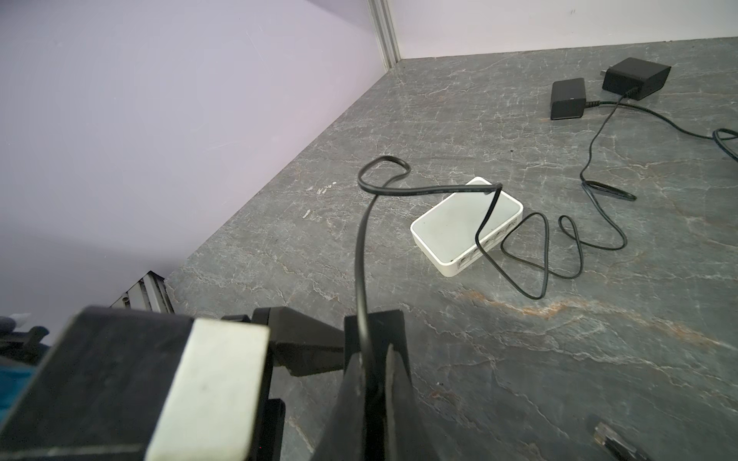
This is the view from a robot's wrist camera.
As far as I can tell, the spot at (x=180, y=115) is 17.3 in from the camera.
Measured in 3D, the distance from the spot at (x=359, y=438) to the spot at (x=451, y=118) is 17.9 in.
As far as I can tell, the spot at (x=528, y=64) is 18.0 in from the camera.
A string stretched from the spot at (x=229, y=186) to the spot at (x=528, y=64) would measure 23.6 in.
The depth at the spot at (x=101, y=241) is 16.5 in.
As far as I can tell, the spot at (x=229, y=186) is 20.7 in from the camera.
In the real scene, the spot at (x=180, y=115) and the spot at (x=101, y=241) are separated by 9.0 in, point to point.
Relative to the spot at (x=359, y=438), the spot at (x=257, y=264) is further back by 12.9 in.
